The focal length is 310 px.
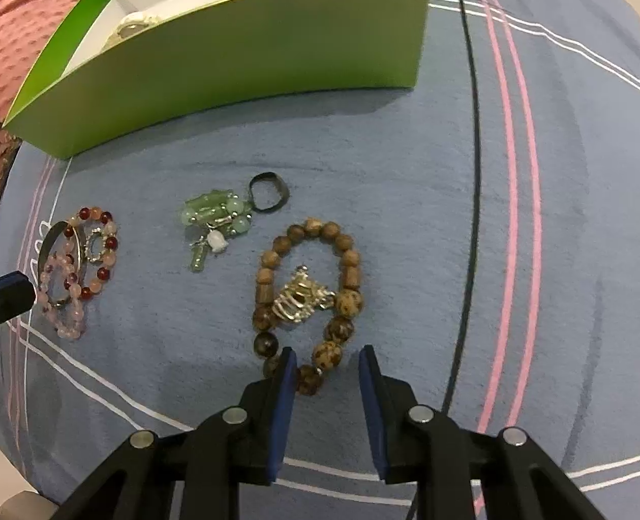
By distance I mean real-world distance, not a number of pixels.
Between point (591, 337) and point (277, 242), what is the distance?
0.168 meters

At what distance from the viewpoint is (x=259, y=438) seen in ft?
0.229

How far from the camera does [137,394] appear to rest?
14.0 centimetres

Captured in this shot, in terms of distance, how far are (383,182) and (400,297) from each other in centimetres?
5.4

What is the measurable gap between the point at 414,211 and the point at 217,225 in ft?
0.301

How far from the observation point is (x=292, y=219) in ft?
0.479

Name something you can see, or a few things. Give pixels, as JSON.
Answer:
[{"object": "wooden bracelet", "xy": [308, 302]}]

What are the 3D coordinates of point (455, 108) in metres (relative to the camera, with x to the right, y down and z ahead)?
(0.074, -0.085, 0.146)

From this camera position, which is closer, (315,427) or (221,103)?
(315,427)

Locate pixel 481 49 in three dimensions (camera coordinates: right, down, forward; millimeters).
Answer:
(105, -142, 153)

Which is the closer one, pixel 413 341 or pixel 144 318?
pixel 413 341

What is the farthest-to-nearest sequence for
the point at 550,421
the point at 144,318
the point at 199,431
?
the point at 144,318
the point at 550,421
the point at 199,431

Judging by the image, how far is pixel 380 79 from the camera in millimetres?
146

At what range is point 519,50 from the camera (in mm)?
150

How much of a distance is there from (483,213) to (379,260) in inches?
2.21

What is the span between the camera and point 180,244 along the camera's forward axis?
0.501ft

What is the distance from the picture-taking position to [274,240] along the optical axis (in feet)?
0.470

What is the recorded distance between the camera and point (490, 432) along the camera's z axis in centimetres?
11.3
